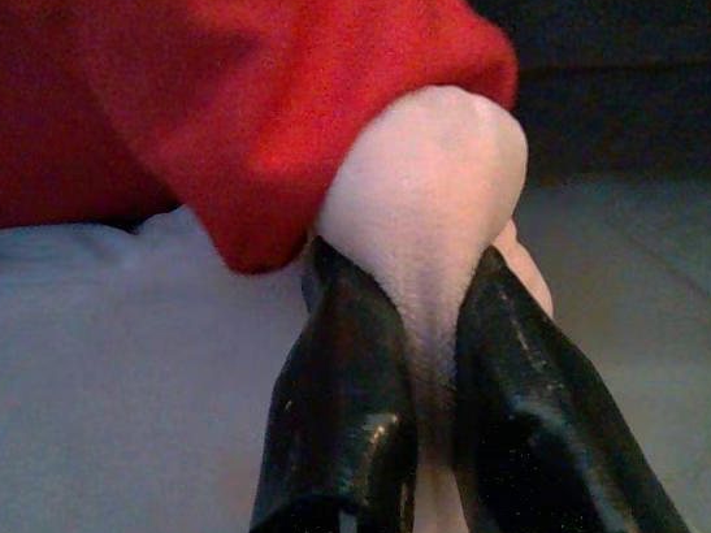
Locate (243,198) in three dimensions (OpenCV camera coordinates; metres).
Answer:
(-0.017, -0.010, 0.079)

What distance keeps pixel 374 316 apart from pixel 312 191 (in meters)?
0.023

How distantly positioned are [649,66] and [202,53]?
10.54 inches

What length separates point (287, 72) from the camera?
2.99 inches

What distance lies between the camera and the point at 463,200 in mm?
72

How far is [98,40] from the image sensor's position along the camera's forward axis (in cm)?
8.0

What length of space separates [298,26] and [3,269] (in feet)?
0.444

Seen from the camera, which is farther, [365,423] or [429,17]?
[429,17]

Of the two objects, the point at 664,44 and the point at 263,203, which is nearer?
the point at 263,203

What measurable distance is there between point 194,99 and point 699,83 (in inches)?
11.73

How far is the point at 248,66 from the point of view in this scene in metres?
0.075

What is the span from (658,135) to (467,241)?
1.034 ft

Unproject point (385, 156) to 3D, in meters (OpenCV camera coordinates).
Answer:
(0.004, -0.015, 0.073)

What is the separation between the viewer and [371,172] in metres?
0.073

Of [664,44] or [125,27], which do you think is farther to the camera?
[664,44]

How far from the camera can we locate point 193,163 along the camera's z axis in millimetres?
80

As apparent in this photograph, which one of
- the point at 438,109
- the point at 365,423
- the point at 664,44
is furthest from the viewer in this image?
the point at 664,44

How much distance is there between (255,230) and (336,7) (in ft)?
0.122

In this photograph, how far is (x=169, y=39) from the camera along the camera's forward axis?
0.249 ft

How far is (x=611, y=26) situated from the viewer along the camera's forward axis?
244mm

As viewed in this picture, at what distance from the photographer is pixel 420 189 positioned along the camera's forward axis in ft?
0.229

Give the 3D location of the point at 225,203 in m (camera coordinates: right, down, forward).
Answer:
(-0.021, -0.010, 0.082)

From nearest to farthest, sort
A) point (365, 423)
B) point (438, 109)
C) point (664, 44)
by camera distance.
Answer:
point (365, 423) < point (438, 109) < point (664, 44)
